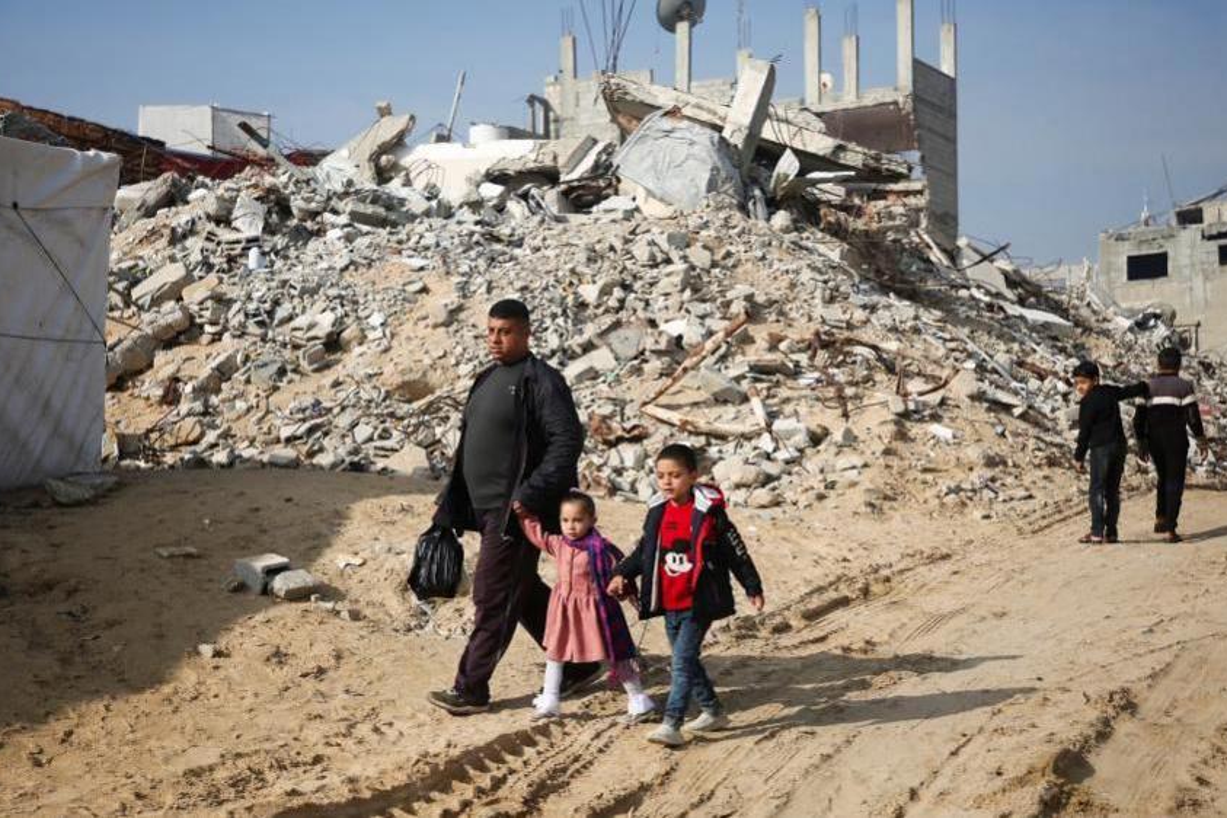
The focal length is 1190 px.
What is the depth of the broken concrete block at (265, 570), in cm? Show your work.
Opposite edges: (233, 567), (290, 567)
True size ≈ 31.4 cm
Size in the image = 290 − 233 = 57 px
Distance = focal length × true size / size in the image = 1190 × 31.4 / 57 = 655.5 cm
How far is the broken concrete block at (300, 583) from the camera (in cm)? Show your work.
Opposite edges: (269, 587), (323, 583)
True size ≈ 29.8 cm
Size in the image = √((323 − 269)² + (587 − 583)²) = 54 px
Distance = focal length × true size / size in the image = 1190 × 29.8 / 54 = 656.7 cm
